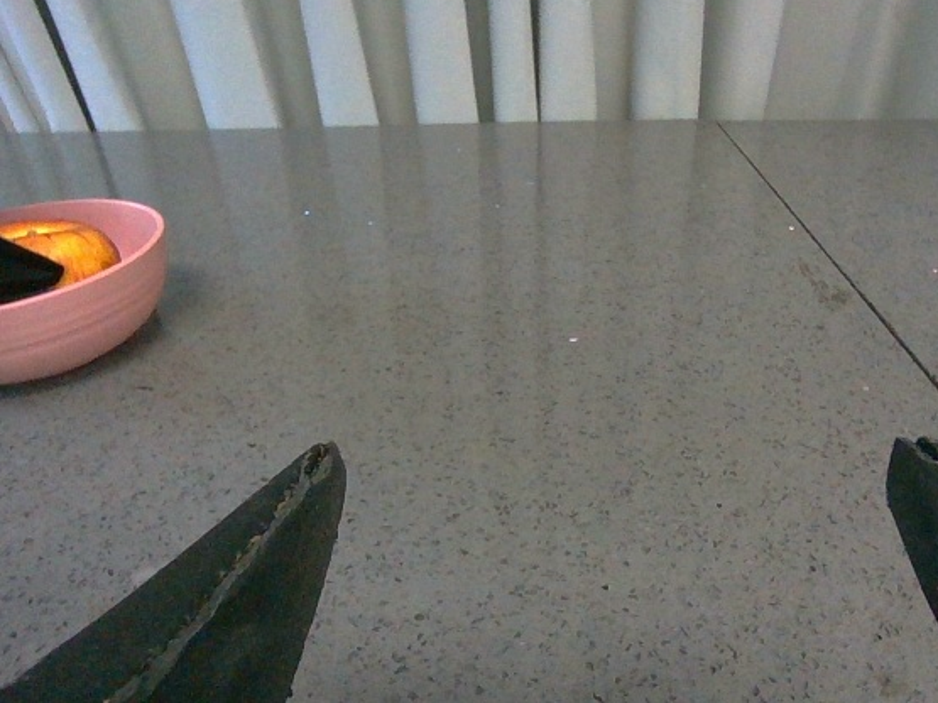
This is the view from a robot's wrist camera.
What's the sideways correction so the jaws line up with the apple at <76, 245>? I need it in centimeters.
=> From here, 24.0 cm to the left.
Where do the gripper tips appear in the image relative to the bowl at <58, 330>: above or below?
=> In the image, the gripper tips are below the bowl at <58, 330>.
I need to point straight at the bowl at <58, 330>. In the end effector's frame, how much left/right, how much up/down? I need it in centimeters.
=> The gripper should go 22.0 cm to the left and 8.6 cm down.
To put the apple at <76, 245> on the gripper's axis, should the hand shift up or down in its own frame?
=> The gripper should go down.
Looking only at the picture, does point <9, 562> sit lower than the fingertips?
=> Yes.
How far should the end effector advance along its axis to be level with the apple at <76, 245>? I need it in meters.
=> It's 0.225 m.
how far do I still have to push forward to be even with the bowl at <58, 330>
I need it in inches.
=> 6.7 in forward.
